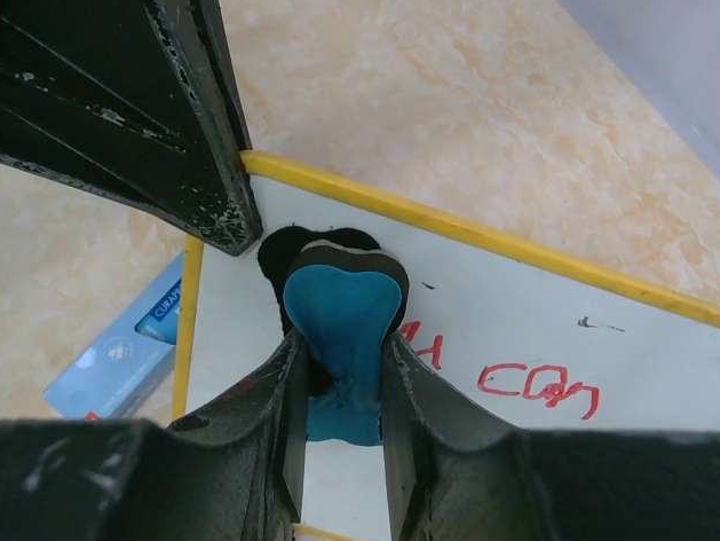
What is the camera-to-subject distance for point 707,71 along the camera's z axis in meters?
0.395

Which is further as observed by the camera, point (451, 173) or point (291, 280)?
point (451, 173)

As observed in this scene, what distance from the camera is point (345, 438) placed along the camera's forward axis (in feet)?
0.466

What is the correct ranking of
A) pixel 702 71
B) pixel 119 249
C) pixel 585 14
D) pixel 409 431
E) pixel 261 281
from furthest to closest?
pixel 585 14 → pixel 702 71 → pixel 119 249 → pixel 261 281 → pixel 409 431

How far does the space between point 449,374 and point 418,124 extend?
265 millimetres

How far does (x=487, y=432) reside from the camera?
67 mm

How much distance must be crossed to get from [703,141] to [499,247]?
1.379 ft

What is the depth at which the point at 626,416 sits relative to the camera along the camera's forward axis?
0.175m

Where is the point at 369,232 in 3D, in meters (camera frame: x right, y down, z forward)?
(0.003, -0.012, 0.137)

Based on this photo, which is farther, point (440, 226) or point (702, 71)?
point (702, 71)

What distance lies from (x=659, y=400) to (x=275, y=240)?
6.19 inches

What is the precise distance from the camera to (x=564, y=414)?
0.568 ft

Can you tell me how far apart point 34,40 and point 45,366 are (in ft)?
0.787

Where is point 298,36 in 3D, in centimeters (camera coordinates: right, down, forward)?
(-5.3, -20.0, 38.2)

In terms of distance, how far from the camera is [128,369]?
24.9 centimetres

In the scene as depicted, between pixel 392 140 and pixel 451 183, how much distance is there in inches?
2.36

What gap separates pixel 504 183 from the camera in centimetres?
37.2

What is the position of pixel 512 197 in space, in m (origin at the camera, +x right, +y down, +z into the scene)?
(0.125, -0.060, 0.368)

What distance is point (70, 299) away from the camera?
0.937ft

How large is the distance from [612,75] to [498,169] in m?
0.178

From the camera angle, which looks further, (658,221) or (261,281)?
(658,221)

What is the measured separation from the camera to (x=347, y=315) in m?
0.123

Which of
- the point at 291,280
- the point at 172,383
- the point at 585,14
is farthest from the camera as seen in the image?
the point at 585,14
